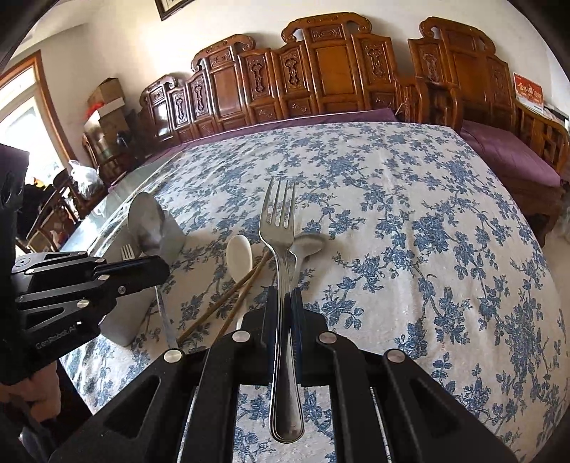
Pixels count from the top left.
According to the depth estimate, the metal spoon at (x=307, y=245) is 10.1in from the camera.
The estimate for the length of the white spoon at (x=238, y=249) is 2.2in.
